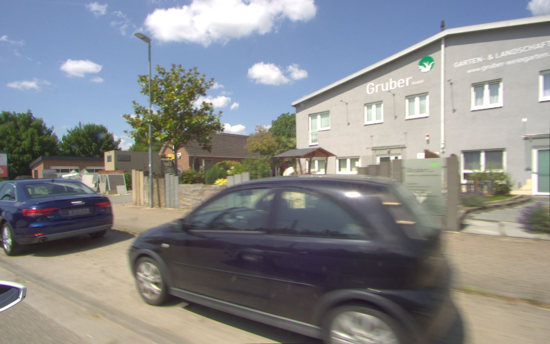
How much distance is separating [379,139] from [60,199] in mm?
15679

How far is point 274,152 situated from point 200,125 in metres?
5.78

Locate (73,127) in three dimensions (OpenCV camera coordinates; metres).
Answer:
(-29.97, -7.00, 41.70)

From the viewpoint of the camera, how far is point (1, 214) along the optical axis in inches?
217

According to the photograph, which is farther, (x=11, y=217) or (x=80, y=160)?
(x=80, y=160)

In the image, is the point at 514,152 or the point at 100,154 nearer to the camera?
the point at 514,152

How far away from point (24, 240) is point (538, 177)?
17.7 metres

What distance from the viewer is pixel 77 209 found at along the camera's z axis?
18.9ft

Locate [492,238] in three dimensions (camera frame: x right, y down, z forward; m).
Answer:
(4.26, 1.15, 5.53)

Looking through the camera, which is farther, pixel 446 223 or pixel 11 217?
pixel 446 223

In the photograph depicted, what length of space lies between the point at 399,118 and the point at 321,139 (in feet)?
17.4

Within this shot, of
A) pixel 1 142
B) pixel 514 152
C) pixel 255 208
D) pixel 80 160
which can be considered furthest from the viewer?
pixel 1 142

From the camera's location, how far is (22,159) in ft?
113

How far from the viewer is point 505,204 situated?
359 inches

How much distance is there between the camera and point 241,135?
47442 millimetres

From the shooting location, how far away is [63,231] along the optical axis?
5434 mm

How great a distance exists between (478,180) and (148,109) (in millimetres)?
13346

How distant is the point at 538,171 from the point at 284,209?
1500 centimetres

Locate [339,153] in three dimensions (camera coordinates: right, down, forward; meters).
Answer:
(4.29, -1.54, 18.75)

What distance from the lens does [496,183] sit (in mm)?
10533

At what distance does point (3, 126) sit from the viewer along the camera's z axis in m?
35.3

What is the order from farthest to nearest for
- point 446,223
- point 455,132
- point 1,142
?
point 1,142 > point 455,132 > point 446,223

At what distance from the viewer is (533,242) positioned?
5.14 m
